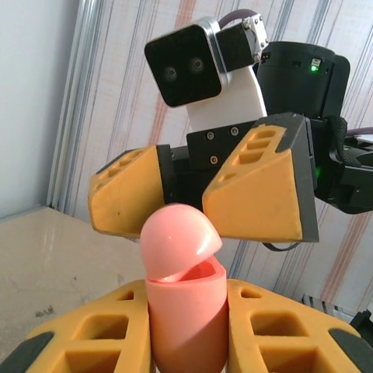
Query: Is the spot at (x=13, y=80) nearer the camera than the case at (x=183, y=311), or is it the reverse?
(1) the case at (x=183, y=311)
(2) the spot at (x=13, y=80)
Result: (1)
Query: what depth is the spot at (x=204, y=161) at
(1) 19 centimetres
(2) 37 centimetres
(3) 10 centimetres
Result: (1)
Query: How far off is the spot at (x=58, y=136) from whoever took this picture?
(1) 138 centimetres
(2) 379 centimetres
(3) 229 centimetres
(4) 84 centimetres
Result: (4)
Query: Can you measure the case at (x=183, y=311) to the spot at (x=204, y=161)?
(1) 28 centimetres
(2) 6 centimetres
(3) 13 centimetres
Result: (3)
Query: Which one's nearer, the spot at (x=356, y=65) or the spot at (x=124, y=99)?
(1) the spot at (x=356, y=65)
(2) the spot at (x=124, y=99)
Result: (1)
